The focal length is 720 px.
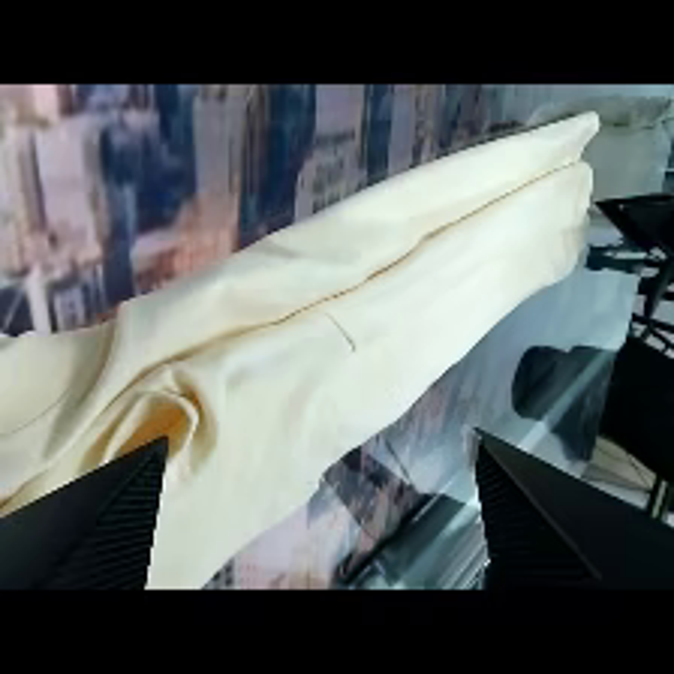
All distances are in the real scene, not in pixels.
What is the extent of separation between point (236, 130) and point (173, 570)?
21.5cm

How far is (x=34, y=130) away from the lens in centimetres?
23.6

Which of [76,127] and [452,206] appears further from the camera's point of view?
[452,206]

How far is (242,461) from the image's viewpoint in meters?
0.382

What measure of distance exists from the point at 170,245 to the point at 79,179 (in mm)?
55

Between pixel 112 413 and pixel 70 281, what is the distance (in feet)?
0.193

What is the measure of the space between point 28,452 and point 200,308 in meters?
0.095

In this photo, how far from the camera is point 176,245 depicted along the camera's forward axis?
306mm

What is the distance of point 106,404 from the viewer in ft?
0.953

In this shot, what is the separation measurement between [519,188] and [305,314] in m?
0.291

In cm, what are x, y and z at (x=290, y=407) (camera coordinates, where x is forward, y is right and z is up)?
(40.3, -1.3, -3.3)

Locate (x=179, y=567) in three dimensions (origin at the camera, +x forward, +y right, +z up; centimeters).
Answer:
(36.7, -6.9, -11.1)

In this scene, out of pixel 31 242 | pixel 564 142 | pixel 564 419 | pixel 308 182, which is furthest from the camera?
pixel 564 419

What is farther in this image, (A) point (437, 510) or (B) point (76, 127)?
(A) point (437, 510)

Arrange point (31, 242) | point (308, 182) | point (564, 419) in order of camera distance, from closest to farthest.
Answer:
point (31, 242), point (308, 182), point (564, 419)

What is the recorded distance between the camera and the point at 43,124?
237mm

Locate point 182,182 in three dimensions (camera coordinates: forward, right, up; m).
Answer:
(0.296, -0.054, 0.068)

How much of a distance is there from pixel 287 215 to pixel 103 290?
0.116 meters

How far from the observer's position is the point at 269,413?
38.7 centimetres

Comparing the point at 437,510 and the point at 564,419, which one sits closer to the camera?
the point at 437,510

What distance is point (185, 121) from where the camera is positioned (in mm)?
288

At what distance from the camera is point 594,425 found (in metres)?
1.180

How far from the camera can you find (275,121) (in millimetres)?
332
